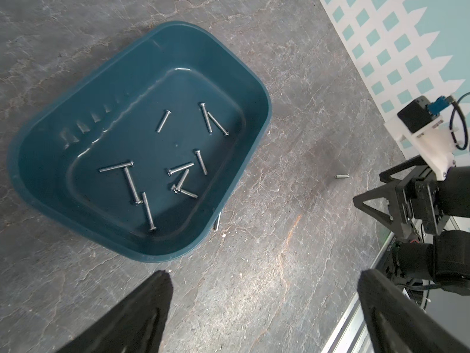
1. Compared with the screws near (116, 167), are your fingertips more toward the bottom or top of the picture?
bottom
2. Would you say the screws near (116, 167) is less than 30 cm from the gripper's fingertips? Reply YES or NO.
YES
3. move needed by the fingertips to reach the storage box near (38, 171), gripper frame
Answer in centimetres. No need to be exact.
19 cm to the left; 1 cm up; 8 cm forward
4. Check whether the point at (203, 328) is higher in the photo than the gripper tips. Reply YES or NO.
NO
